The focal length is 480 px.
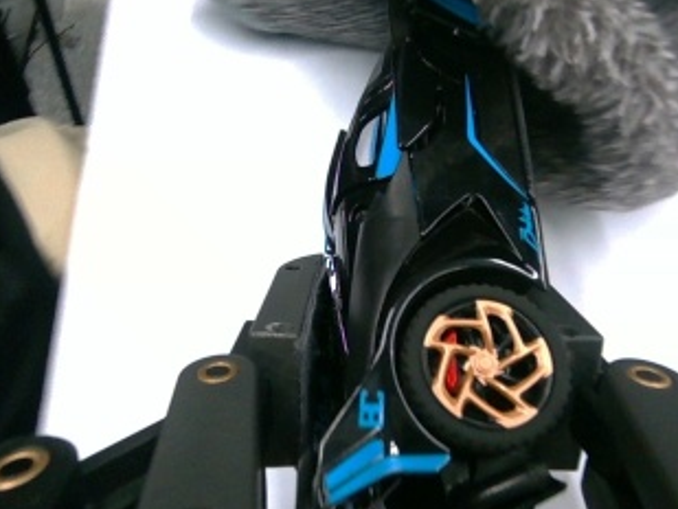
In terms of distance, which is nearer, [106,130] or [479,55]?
[479,55]

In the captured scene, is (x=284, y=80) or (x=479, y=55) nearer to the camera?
(x=479, y=55)

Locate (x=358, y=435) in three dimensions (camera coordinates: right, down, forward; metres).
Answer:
(0.003, 0.025, 0.064)

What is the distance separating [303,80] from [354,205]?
0.333 ft

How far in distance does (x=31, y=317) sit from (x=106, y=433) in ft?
0.405

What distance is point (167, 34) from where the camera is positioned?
0.605 ft

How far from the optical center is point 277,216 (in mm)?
148

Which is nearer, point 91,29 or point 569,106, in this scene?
point 569,106

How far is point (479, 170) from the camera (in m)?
0.079

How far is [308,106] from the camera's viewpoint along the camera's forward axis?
169 millimetres

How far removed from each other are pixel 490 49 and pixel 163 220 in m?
0.104

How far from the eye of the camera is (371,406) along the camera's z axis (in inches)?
2.55

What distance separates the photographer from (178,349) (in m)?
0.128

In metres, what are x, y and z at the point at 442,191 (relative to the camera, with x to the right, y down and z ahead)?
(0.017, -0.010, 0.078)

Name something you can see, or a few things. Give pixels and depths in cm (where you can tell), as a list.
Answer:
- gold-spoked wheel [488,363]: 6.1 cm
- cloth [602,93]

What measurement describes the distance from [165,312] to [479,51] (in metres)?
0.102

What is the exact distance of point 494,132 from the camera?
3.25 inches

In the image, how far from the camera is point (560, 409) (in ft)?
0.196
